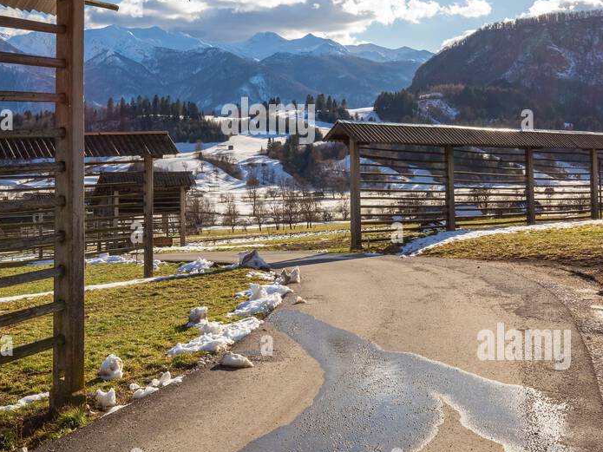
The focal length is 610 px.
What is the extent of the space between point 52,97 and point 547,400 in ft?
20.3

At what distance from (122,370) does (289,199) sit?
58661 mm

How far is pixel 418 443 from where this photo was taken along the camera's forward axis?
557 cm

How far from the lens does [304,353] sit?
863cm

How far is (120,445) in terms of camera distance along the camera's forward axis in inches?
220

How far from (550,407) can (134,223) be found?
21731 mm

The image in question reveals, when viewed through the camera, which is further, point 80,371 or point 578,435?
point 80,371

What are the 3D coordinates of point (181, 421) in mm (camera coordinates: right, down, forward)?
(-1191, 1900, 6156)

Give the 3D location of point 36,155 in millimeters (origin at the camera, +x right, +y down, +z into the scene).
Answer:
(-8025, -2131, 17843)

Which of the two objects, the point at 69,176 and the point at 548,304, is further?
the point at 548,304

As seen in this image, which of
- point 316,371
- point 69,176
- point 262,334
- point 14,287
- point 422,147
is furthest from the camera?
point 422,147

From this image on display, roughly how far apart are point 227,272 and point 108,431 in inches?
467

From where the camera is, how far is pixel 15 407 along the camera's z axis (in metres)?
6.54

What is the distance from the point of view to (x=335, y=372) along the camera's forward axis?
775 cm

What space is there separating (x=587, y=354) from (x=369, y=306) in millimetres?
4216

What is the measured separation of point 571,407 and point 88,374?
5474 millimetres

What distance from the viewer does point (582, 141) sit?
31008 millimetres

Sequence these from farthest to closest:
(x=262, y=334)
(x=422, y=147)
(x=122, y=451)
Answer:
1. (x=422, y=147)
2. (x=262, y=334)
3. (x=122, y=451)

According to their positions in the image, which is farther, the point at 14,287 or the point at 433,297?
the point at 14,287

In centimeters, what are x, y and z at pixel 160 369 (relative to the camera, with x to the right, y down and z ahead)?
(-181, 180, 787)

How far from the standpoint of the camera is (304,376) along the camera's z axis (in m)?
7.58

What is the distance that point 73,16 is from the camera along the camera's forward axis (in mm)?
6539

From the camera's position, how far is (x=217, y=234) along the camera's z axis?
53.8m
